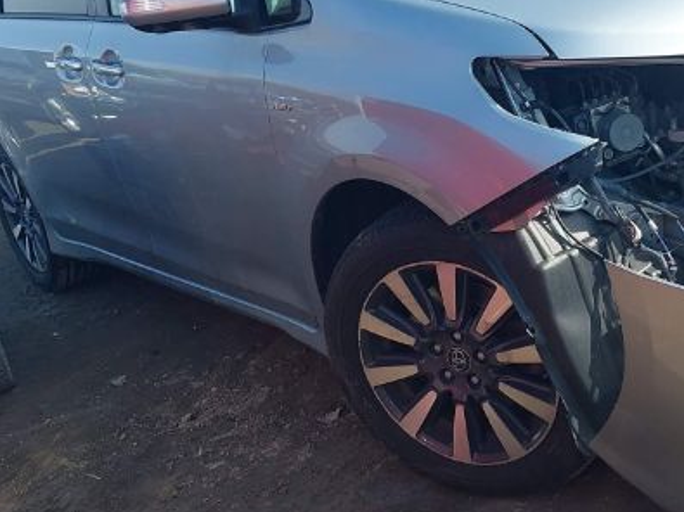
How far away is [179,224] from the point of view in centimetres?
409

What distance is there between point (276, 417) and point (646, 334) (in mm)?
1870

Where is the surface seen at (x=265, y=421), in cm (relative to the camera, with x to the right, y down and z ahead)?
(-25, 54, 410)

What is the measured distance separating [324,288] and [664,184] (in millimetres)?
1155

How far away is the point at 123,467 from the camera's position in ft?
13.3

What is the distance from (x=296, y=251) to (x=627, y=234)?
3.98 feet

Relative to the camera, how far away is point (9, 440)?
4537mm

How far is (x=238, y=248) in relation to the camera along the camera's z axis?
3.79 metres

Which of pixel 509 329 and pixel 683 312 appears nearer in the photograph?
pixel 683 312

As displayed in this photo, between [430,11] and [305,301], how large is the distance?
3.60ft

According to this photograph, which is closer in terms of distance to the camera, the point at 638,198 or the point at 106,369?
the point at 638,198

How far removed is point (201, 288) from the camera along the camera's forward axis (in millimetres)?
4188

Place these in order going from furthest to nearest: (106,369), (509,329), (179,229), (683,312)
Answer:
(106,369) → (179,229) → (509,329) → (683,312)

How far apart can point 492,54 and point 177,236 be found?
1.86 m

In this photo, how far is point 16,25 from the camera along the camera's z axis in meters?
4.96

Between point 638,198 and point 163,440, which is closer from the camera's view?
point 638,198

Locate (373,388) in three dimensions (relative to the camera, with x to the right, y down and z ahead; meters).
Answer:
(0.08, 0.35, 3.25)

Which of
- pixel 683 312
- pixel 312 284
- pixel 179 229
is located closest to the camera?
pixel 683 312

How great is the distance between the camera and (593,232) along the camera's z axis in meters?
2.51

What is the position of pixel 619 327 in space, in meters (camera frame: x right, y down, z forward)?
(0.58, 0.15, 2.51)

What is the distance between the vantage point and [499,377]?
2958 mm

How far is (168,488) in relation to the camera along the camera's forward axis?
3.84m

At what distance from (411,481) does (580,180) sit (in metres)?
1.31
